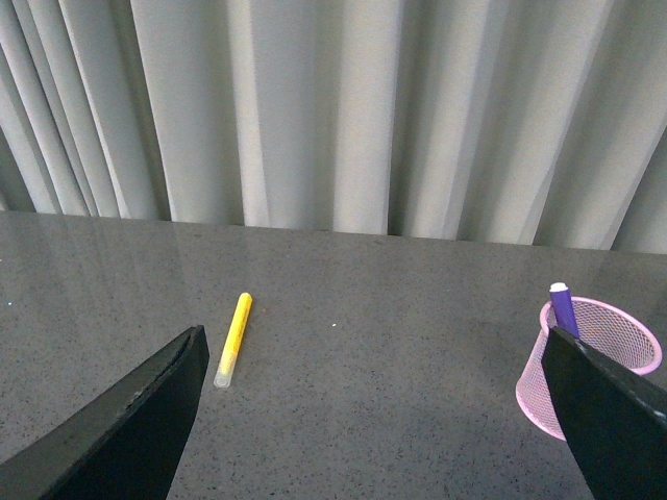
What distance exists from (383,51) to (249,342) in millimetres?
389

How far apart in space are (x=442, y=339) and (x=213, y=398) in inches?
9.94

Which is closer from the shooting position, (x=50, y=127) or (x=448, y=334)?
(x=448, y=334)

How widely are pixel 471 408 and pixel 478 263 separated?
0.903ft

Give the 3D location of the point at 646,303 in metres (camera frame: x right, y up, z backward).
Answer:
(0.414, -0.062, -0.544)

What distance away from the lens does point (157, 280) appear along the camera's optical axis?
54.2cm

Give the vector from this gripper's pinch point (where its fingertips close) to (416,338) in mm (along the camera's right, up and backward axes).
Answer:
(85, -71, -368)

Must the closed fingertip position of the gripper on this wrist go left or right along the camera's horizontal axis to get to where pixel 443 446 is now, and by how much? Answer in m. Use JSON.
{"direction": "right", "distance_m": 0.086}

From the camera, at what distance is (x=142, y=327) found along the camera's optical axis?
465 millimetres

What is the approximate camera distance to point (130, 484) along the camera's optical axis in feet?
0.228

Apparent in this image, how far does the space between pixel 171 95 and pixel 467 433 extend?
541 millimetres

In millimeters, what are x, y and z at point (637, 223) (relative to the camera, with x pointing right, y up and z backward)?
(482, 52, -653)

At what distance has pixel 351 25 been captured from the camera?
0.517 meters

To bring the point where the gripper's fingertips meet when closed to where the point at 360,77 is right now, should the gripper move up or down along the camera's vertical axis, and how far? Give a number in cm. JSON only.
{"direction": "up", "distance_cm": 25.6}

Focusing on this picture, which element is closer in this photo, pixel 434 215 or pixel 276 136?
pixel 276 136

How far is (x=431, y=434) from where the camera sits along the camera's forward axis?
1.192 feet

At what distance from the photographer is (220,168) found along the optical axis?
658 mm

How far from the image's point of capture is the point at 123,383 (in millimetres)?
76

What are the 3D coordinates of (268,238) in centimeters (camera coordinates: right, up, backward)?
(-10.1, 2.9, -65.1)

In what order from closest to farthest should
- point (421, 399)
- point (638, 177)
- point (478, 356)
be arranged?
point (421, 399), point (478, 356), point (638, 177)

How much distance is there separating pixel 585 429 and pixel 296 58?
1.823 feet

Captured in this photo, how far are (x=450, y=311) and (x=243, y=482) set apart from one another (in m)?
0.306

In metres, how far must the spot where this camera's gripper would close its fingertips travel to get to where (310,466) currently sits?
0.277

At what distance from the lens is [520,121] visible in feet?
1.915

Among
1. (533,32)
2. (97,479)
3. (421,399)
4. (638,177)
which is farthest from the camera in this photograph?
(638,177)

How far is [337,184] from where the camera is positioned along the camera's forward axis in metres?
0.643

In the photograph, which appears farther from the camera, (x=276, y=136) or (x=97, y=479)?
(x=276, y=136)
